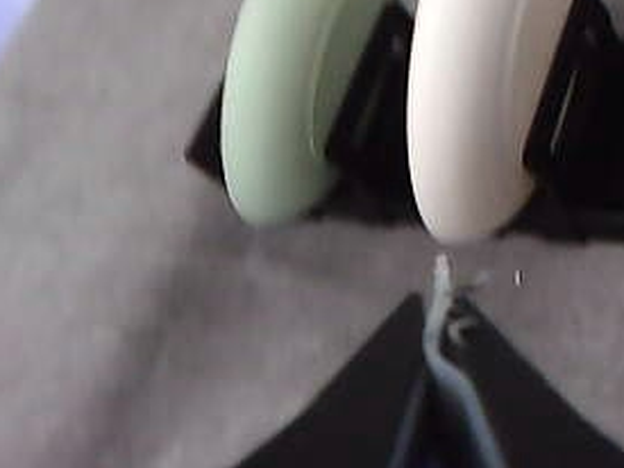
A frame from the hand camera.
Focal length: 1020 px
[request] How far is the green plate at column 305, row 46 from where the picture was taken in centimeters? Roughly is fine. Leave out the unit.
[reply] 49
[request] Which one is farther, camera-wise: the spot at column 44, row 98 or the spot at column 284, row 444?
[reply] spot at column 44, row 98
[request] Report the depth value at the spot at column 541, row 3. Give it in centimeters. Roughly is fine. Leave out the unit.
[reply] 43
